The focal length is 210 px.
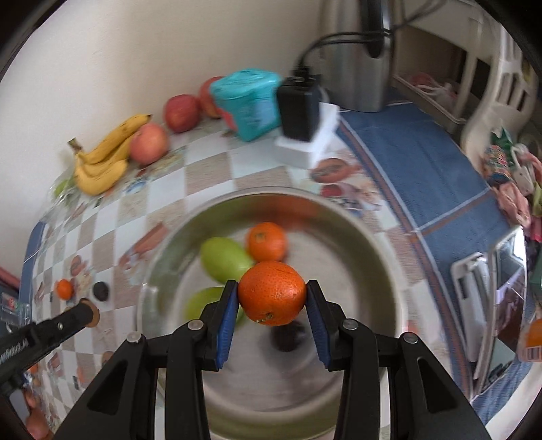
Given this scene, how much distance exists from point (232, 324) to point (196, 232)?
0.417 ft

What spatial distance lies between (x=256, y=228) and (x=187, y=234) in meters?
0.072

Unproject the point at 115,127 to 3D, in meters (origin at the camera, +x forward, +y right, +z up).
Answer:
(0.329, -0.352, 0.240)

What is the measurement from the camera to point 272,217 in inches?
7.86

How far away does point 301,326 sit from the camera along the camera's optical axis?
0.481 ft

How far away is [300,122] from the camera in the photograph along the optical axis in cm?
19.1

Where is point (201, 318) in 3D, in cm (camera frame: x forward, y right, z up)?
(8.4, -3.1, -3.8)

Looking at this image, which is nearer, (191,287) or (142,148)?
(191,287)

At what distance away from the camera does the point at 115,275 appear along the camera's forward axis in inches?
8.66

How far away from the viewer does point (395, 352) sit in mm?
62

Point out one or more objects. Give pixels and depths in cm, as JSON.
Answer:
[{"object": "orange", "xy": [272, 292], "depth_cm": 10.1}, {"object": "bowl", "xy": [379, 257], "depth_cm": 14.6}]

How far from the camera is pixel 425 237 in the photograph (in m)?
0.172

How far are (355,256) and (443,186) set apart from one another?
17.0 centimetres

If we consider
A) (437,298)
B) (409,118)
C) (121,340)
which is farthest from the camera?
(409,118)

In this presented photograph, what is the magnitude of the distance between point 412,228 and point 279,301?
167 mm

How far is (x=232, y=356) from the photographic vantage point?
16.0 centimetres

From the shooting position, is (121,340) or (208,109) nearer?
(121,340)

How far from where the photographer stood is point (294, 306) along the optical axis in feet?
0.339
